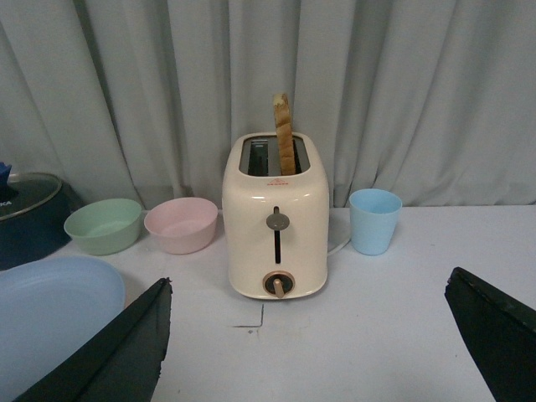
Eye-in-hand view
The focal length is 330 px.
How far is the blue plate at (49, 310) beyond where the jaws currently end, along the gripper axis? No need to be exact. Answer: The blue plate at (49, 310): 0.22 m.
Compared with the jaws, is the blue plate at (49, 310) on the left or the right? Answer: For the blue plate at (49, 310), it's left.
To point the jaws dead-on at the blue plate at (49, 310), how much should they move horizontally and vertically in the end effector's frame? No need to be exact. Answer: It's 0.29 m left and 0.26 m down.
